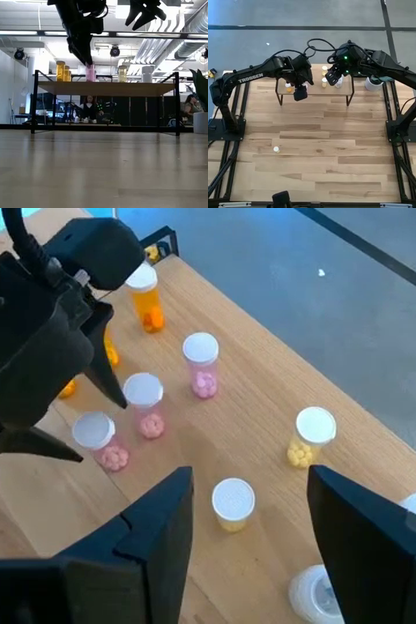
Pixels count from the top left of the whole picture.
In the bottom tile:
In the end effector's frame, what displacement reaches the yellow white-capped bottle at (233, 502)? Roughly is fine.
Left: 4 mm, down: 74 mm, forward: 100 mm.
